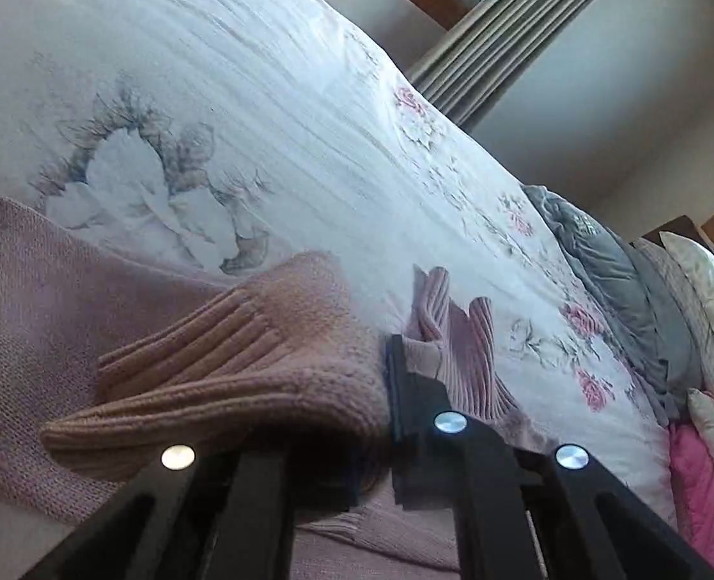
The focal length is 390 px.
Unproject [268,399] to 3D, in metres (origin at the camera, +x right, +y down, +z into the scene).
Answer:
(-0.019, 0.023, 0.080)

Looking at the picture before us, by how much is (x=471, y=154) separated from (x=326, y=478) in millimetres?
975

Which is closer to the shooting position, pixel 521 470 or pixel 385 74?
pixel 521 470

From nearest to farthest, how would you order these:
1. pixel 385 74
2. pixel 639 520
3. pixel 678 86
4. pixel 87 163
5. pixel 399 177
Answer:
pixel 639 520, pixel 87 163, pixel 399 177, pixel 385 74, pixel 678 86

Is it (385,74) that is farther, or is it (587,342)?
(385,74)

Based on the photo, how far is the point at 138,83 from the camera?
24.4cm

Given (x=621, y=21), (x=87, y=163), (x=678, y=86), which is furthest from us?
(x=678, y=86)

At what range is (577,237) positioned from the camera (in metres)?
1.01

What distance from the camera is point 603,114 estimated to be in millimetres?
1515

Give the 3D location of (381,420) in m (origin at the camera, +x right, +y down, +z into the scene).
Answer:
(0.005, 0.028, 0.082)

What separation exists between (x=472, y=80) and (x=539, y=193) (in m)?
0.70

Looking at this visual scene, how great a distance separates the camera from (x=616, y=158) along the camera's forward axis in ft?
5.58

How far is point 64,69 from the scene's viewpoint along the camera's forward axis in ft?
0.63

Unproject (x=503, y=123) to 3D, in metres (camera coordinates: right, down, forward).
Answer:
(0.664, -0.748, 1.584)

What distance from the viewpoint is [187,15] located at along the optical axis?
1.130 ft

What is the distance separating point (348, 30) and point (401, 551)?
91.2 cm

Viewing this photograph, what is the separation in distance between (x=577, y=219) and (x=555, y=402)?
777mm

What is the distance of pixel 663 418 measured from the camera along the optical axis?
67.7 cm

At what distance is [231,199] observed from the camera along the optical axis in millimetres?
271

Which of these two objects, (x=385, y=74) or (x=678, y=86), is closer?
(x=385, y=74)

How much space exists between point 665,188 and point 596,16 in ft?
3.13

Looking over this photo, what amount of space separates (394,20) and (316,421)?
1.75m

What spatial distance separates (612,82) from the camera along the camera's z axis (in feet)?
4.52
